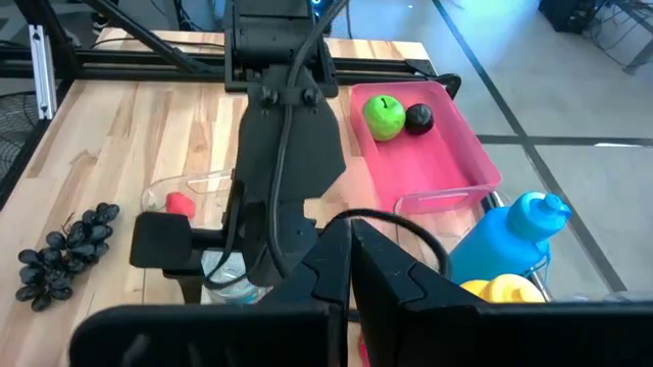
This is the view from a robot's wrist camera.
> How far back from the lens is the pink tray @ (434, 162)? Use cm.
about 60.5cm
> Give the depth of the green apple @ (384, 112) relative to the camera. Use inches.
about 22.4in
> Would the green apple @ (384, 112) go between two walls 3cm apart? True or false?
false
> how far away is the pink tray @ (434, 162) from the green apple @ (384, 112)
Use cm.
about 13.4cm
